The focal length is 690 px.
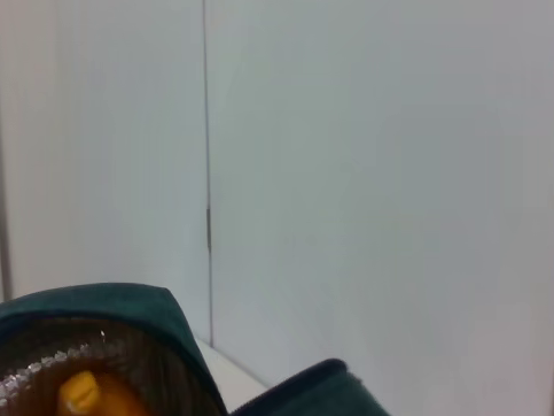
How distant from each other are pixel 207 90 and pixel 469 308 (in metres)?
0.320

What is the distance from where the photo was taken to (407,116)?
45.7 centimetres

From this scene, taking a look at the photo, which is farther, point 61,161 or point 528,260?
point 61,161

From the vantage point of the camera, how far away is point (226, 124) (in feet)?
2.054

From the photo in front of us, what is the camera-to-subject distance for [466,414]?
467 mm

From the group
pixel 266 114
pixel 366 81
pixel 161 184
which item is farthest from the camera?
pixel 161 184

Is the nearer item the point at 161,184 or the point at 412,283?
the point at 412,283

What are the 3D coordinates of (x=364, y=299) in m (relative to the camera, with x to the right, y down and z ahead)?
(0.065, 0.068, 0.525)

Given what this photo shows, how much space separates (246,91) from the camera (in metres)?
0.593

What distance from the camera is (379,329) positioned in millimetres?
518

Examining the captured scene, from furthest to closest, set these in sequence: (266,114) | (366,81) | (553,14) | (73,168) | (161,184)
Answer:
1. (73,168)
2. (161,184)
3. (266,114)
4. (366,81)
5. (553,14)

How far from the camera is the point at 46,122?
0.990 metres

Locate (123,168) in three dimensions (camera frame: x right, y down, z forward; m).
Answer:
(-0.181, -0.047, 0.812)

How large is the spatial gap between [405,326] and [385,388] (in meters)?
0.059

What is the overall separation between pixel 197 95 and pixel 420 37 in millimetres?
274

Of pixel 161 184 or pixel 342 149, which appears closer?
pixel 342 149

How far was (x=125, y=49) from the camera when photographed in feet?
2.474

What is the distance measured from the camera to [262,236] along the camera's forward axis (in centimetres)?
61.5

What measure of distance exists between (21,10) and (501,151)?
31.75 inches

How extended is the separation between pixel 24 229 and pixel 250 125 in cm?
73.8

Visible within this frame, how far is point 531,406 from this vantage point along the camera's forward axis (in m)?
0.425

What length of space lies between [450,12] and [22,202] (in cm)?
93.3

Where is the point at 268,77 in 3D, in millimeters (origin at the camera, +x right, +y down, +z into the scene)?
(-7, -107, 565)
